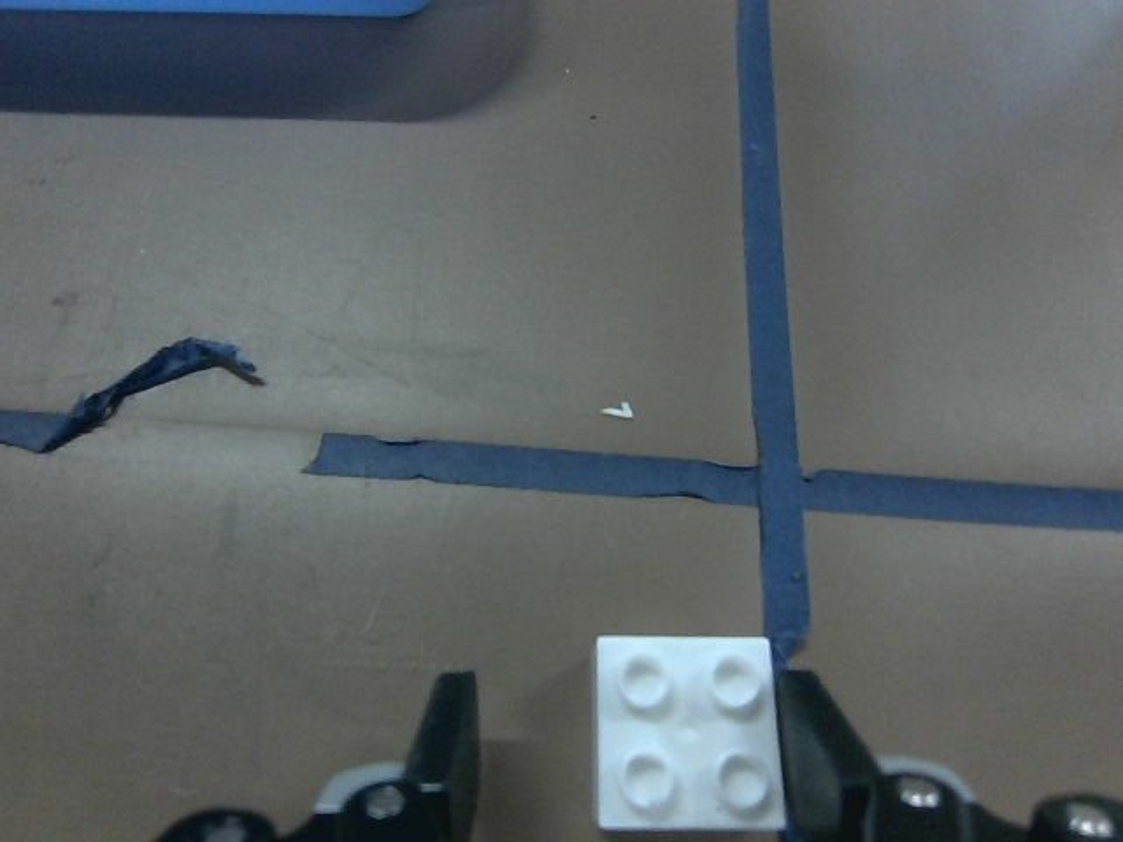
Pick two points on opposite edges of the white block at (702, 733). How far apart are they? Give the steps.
Physical size ~ 3.1 cm
Edges: (597, 733), (776, 733)
Size in pixels = 776 - 597 = 179 px
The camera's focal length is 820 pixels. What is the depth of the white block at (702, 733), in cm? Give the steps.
Depth = focal length * physical size / size in pixels = 820 * 3.1 / 179 = 14.2 cm
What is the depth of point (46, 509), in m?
0.177
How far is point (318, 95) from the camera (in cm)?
22.7
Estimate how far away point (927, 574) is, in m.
0.177
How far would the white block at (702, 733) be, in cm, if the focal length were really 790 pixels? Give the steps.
Depth = focal length * physical size / size in pixels = 790 * 3.1 / 179 = 13.7 cm
